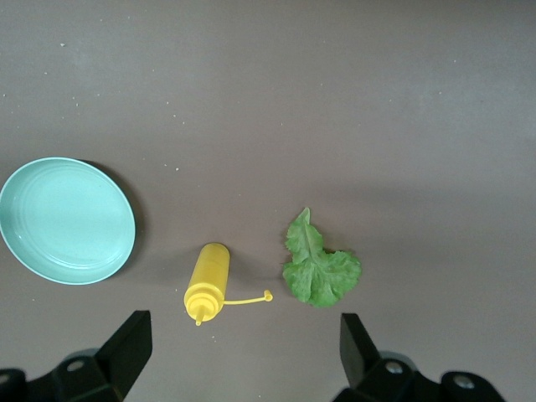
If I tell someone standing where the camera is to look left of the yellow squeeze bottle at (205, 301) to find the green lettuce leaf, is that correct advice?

No.

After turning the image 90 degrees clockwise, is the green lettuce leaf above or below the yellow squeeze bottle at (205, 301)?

Below.

